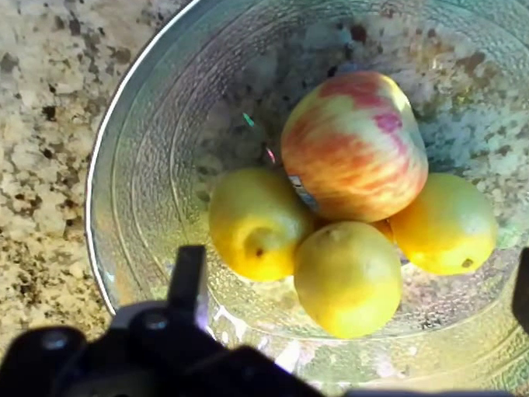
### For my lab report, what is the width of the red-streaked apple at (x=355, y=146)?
7.0 centimeters.

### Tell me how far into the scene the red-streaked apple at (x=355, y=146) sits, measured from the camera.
27.8 centimeters.

